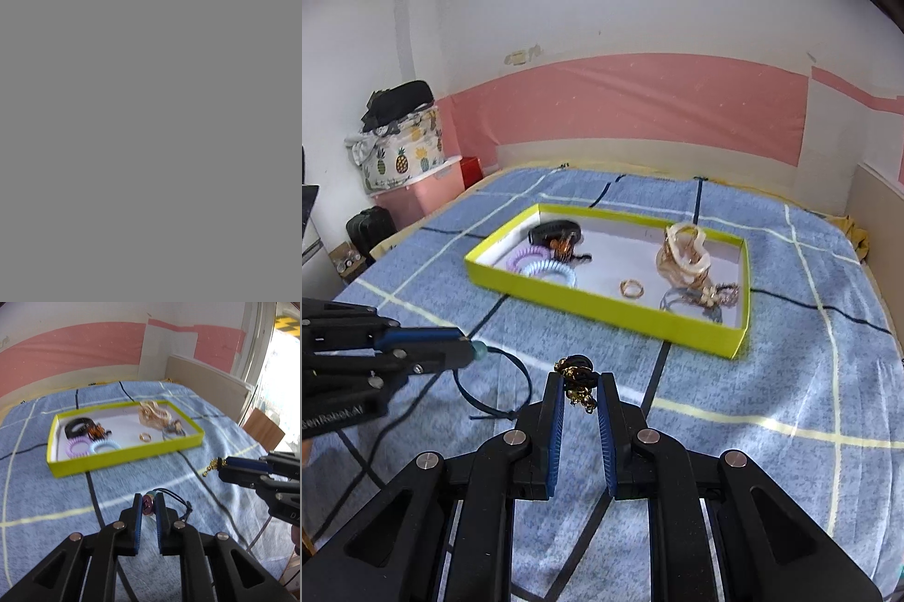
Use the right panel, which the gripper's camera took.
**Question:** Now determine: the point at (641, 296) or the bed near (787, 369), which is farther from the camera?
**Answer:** That's the point at (641, 296).

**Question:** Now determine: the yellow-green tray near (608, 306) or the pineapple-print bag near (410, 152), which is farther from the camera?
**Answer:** That's the pineapple-print bag.

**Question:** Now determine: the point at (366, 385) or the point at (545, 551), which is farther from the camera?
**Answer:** That's the point at (545, 551).

